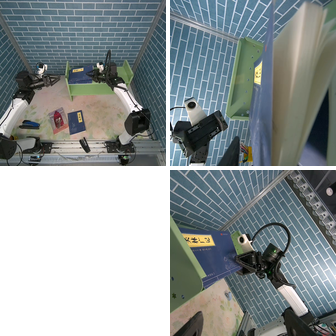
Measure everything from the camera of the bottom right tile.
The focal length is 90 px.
> Determine the axial distance between the fingertips and the top book at pixel 215,250. In mm, please. A rough figure will do. Answer in JSON.
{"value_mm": 189}
> The top book at pixel 215,250, left or right of the fingertips, and how much (mm)? A rough figure will do. Answer in JSON. Count right as positive.
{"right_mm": -78}
